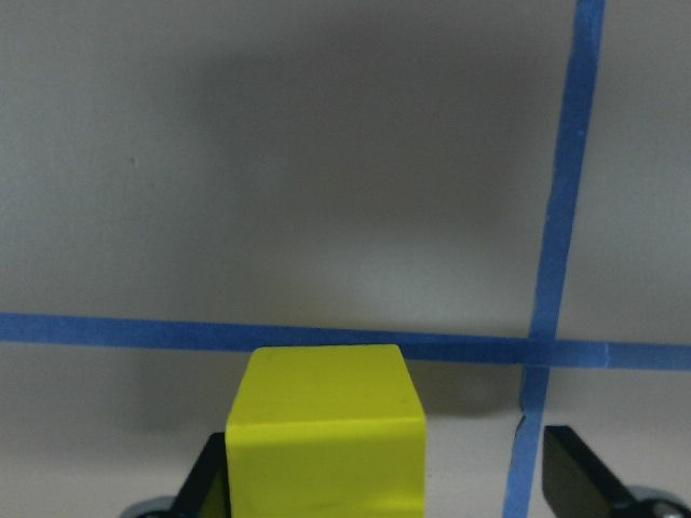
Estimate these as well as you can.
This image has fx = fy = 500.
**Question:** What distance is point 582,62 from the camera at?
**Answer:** 16 cm

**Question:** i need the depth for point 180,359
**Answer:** 17 cm

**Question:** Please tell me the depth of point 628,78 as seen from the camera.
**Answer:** 16 cm

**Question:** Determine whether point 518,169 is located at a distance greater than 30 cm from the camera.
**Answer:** No

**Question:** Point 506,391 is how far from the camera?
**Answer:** 18 cm

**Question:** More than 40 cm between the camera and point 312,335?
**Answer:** No

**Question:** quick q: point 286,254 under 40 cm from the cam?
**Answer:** Yes

